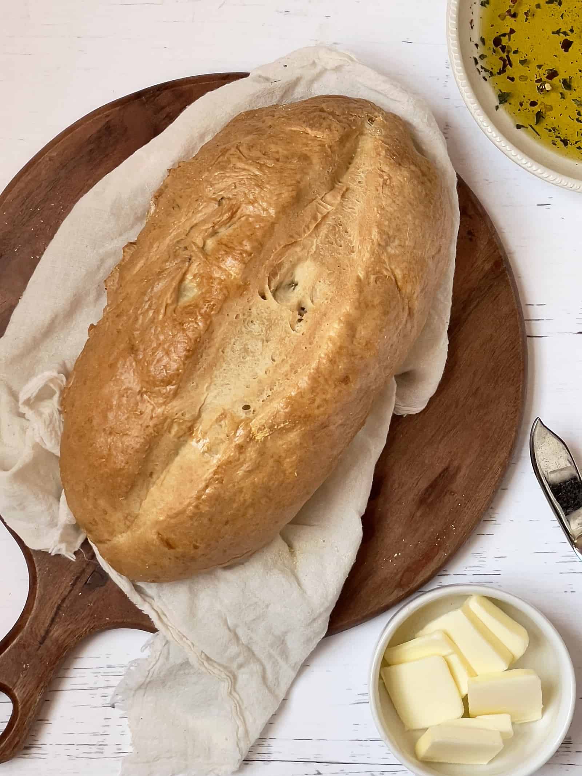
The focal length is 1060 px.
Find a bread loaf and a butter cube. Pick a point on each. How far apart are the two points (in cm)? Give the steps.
Bread loaf: at (251, 333), depth ≈ 56.9 cm
Butter cube: at (473, 641), depth ≈ 62.6 cm
Gap in the image plane ≈ 22.1 cm
Depth gap = 62.6 - 56.9 = 5.7 cm
Distance = sqrt(gap in the image plane^2 + depth gap^2) = sqrt(22.1^2 + 5.7^2) = 22.8 cm
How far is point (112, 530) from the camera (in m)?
0.590
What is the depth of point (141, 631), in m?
0.668
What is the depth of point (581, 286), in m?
0.673
